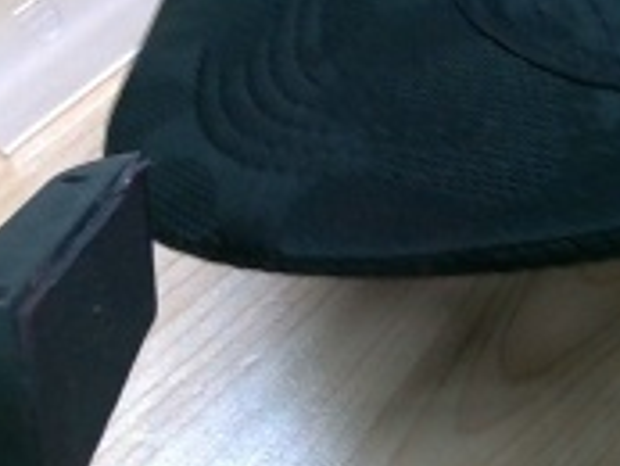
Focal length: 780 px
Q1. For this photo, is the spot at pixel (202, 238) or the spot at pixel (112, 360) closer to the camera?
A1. the spot at pixel (112, 360)

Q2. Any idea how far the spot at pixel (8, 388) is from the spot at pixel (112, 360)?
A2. 1.9 centimetres

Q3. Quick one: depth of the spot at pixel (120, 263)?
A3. 9.1 centimetres

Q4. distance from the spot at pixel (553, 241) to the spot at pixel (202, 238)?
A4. 5.6 centimetres

